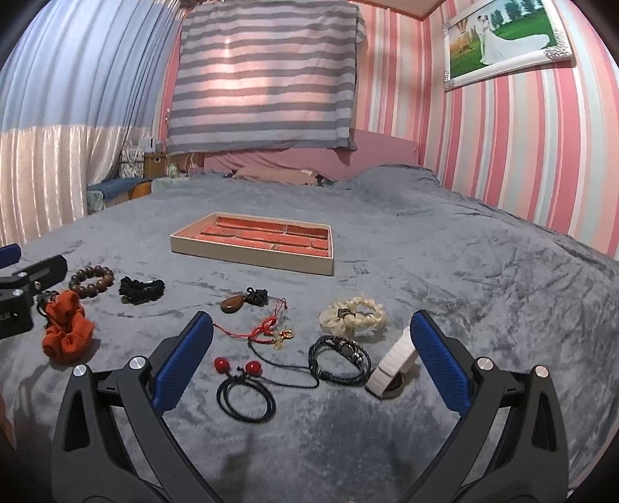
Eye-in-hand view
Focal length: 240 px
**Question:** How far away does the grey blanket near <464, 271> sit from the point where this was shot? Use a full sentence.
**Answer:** The grey blanket near <464, 271> has a depth from the camera of 0.452 m.

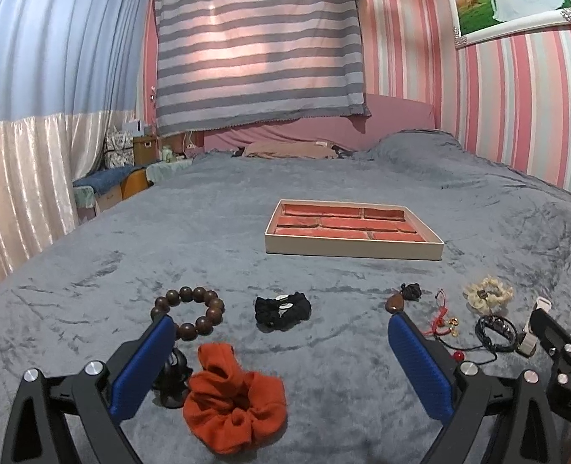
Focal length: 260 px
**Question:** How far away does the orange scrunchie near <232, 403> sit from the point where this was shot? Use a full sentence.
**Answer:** The orange scrunchie near <232, 403> has a depth from the camera of 0.168 m.

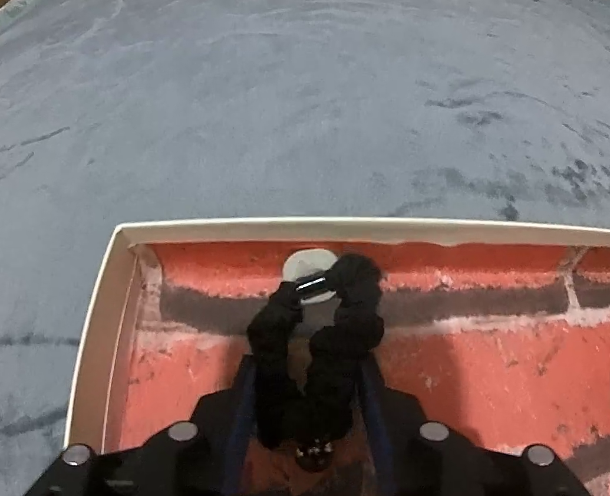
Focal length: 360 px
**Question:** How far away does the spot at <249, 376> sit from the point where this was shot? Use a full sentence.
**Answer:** The spot at <249, 376> has a depth from the camera of 0.105 m.

